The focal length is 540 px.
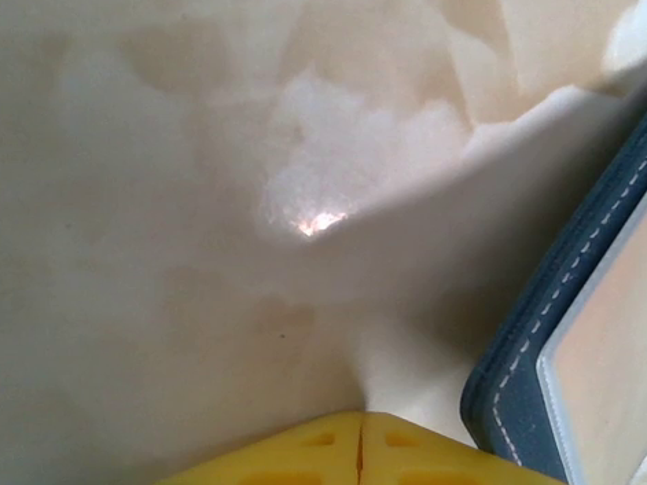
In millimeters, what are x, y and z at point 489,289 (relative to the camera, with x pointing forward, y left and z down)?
(95, -30, 8)

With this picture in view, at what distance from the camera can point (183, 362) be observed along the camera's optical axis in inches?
2.72

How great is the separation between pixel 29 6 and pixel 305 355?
0.054m

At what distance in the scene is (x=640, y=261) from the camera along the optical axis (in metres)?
0.088

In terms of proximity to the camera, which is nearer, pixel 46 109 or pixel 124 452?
pixel 46 109

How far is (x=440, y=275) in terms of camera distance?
8.6 centimetres

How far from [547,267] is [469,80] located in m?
0.029

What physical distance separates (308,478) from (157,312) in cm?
2.9

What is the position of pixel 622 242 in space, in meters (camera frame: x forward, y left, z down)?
(0.081, -0.047, 0.000)

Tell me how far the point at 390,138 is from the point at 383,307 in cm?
2.7

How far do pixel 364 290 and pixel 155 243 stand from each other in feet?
0.104

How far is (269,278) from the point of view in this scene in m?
0.070

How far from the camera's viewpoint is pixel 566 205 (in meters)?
0.095

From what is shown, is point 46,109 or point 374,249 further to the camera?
point 374,249

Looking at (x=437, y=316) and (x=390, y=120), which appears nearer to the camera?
(x=390, y=120)

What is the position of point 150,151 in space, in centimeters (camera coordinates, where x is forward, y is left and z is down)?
(5.5, 1.7, -0.9)

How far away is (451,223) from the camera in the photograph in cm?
8.2

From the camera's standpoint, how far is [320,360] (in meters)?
0.081

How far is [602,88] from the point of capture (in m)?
0.085

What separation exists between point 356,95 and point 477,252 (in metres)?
0.038

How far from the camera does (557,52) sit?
0.077 meters
